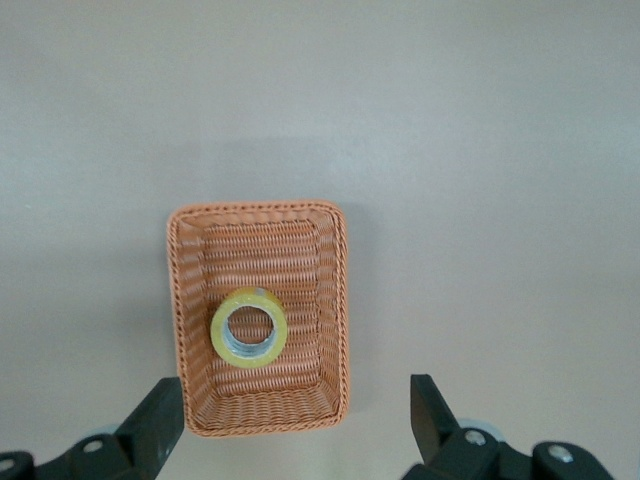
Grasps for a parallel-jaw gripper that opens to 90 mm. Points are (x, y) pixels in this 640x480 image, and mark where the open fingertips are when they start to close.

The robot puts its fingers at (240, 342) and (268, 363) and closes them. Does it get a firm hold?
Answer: No

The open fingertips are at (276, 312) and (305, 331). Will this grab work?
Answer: No

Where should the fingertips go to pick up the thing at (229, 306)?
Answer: [[265, 328], [292, 335]]

